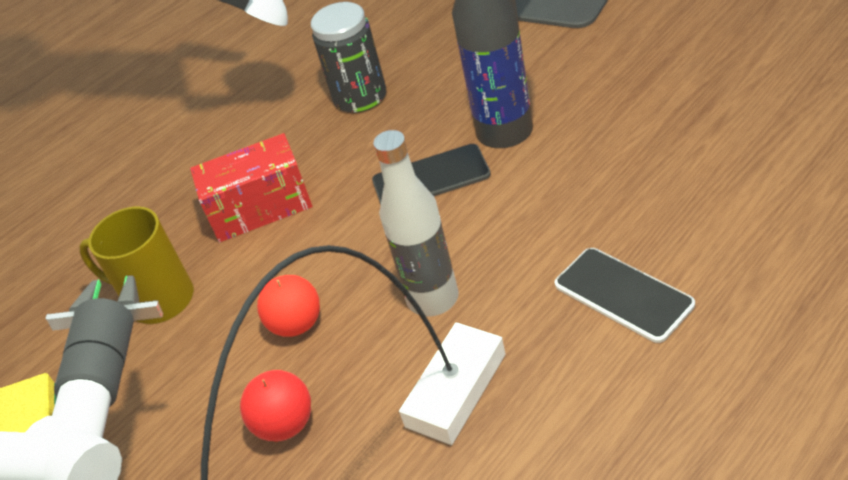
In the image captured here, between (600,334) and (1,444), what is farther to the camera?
(600,334)

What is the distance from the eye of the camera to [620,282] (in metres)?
1.078

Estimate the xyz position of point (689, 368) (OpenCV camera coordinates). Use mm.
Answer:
(264, 128, 995)

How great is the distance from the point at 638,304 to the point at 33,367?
69.5cm

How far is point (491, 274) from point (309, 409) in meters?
0.263

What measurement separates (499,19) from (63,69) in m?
0.818

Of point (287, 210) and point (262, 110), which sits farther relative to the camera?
point (262, 110)

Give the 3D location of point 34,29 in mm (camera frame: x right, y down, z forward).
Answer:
(-673, -364, 1728)

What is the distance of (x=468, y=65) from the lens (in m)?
1.202

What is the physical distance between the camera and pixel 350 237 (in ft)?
3.996

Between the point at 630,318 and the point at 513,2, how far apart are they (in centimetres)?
39.4

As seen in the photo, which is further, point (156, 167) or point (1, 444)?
point (156, 167)

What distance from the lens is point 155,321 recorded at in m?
1.175

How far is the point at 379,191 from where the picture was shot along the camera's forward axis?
1254 millimetres

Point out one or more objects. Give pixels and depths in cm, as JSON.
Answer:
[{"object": "jar", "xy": [348, 57], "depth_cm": 131.8}, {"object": "phone", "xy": [625, 294], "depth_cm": 106.5}]

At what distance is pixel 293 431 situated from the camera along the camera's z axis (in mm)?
1000

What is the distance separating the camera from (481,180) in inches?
48.86

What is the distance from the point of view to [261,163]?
48.42 inches
